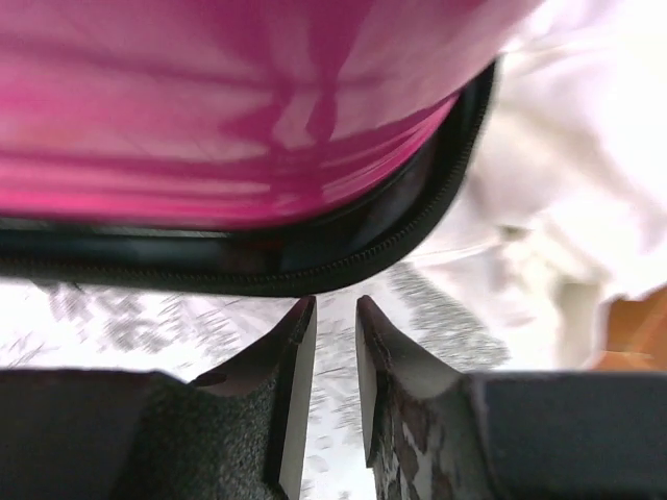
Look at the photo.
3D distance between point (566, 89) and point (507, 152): 4.0 centimeters.
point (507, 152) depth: 21.5 centimeters.
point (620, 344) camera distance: 21.8 centimeters.
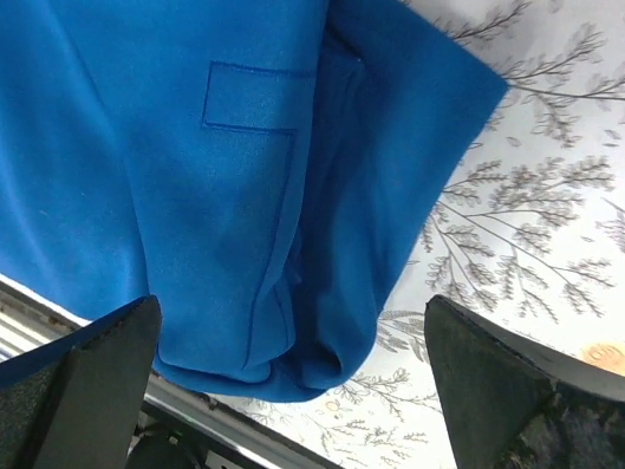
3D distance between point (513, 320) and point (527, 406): 17.6 centimeters.
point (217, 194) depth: 19.2 centimeters.
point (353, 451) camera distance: 34.3 centimeters.
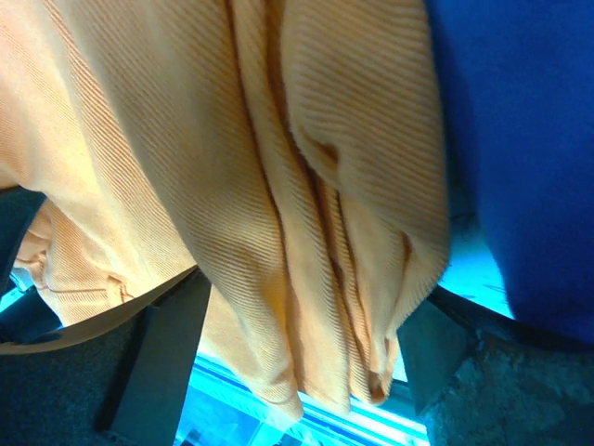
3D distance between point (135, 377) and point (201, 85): 6.9 centimeters.
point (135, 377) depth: 8.4 centimeters.
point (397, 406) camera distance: 22.5 centimeters.
